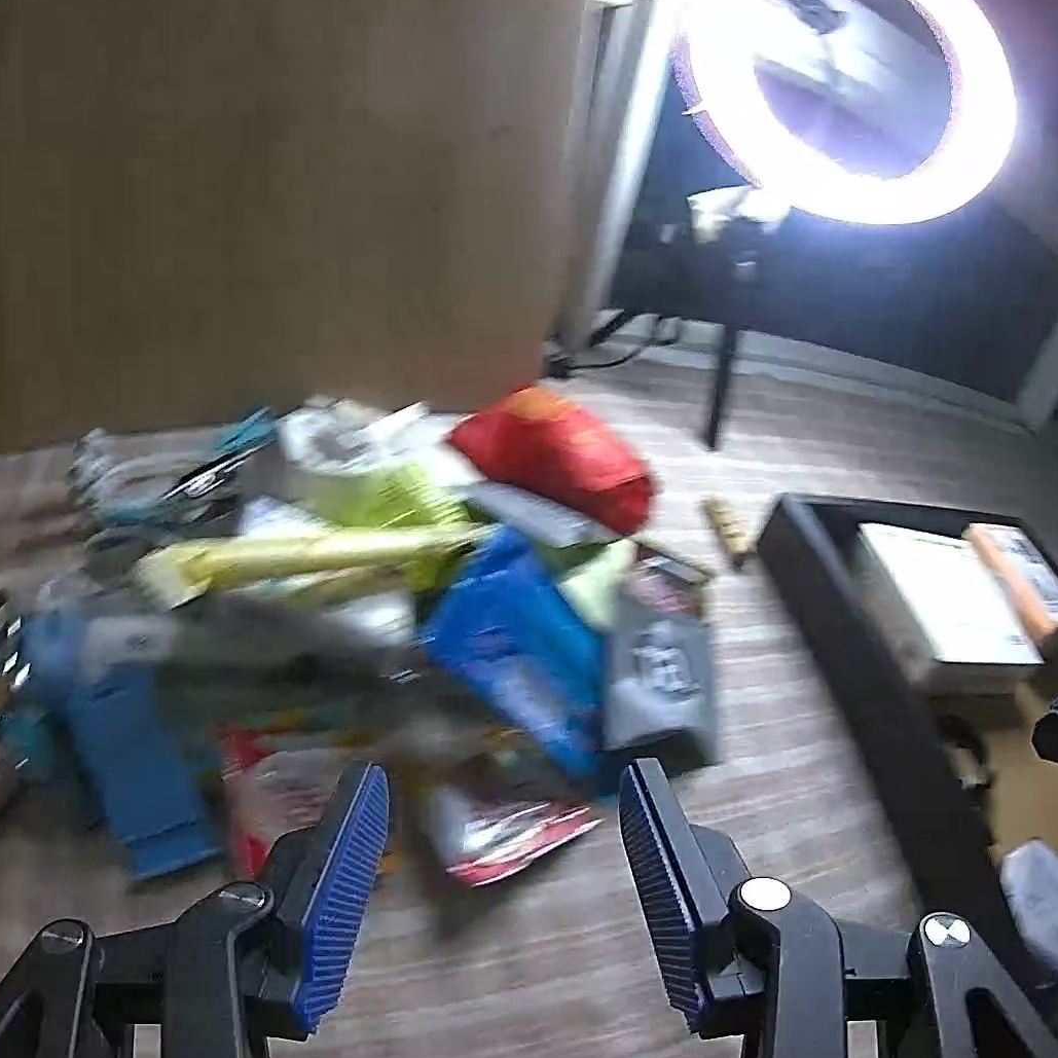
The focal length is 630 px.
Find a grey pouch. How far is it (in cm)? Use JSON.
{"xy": [661, 672], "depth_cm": 28.5}
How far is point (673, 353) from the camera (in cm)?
57.8
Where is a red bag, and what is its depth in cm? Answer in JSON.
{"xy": [558, 457], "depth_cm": 34.1}
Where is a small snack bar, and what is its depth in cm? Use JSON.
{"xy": [728, 529], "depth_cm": 38.4}
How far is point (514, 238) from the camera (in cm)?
36.2
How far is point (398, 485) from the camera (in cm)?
27.5
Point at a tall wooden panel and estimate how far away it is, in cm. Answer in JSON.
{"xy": [209, 168], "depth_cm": 27.9}
